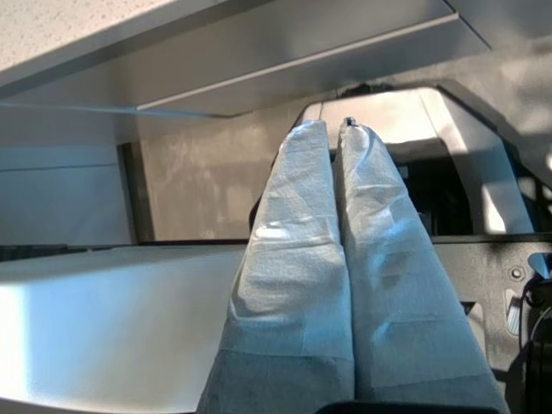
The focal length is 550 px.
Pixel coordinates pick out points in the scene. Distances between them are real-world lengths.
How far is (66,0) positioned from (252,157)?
2.539 feet

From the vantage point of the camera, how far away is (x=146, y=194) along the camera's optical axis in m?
1.392

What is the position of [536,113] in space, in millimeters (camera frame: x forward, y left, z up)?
(1027, -494, 178)

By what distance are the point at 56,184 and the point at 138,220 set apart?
23.0 cm

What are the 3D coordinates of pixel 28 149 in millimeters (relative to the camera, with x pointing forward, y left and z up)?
(1150, 526, 123)

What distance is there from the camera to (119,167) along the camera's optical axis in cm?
131.5

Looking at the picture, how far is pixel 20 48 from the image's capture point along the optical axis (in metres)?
0.532

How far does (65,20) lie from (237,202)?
0.821 m

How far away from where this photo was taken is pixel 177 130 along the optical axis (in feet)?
4.223

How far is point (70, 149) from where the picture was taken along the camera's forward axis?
1.220m

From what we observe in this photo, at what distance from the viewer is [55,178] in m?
1.193

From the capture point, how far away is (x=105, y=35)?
489 millimetres

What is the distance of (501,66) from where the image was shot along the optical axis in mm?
1038

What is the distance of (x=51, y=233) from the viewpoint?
46.94 inches

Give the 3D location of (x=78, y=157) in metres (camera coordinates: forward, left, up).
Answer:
(1.233, 0.448, 0.112)
